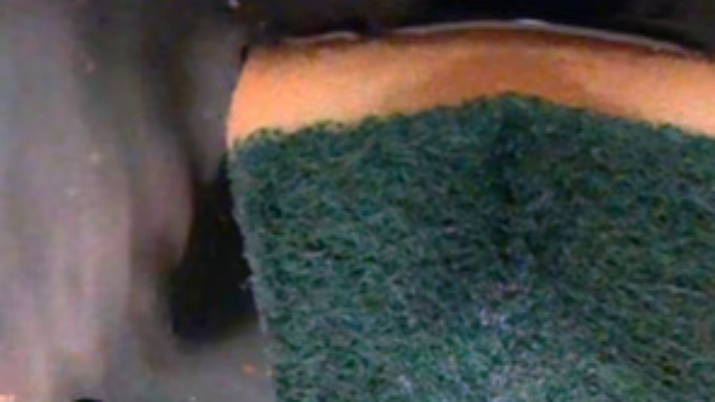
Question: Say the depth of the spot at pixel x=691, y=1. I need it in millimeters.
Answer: 84 mm

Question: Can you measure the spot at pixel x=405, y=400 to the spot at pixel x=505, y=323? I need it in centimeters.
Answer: 1.9 cm

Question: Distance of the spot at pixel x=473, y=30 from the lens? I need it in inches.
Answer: 3.6 in

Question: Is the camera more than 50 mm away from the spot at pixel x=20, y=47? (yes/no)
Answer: Yes

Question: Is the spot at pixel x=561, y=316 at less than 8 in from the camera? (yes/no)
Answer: Yes

